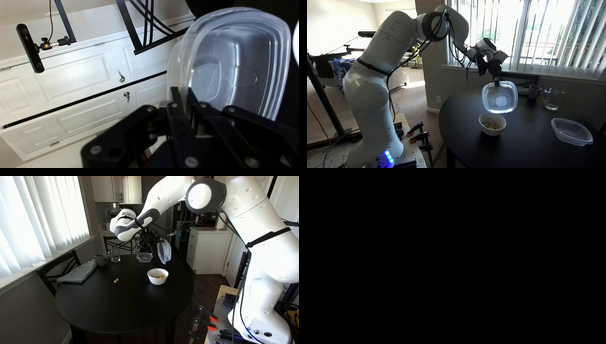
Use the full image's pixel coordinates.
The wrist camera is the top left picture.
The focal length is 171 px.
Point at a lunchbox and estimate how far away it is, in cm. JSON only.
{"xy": [235, 58], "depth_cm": 20.4}
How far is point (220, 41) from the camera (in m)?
0.194
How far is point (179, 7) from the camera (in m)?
1.616
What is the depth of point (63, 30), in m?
1.290
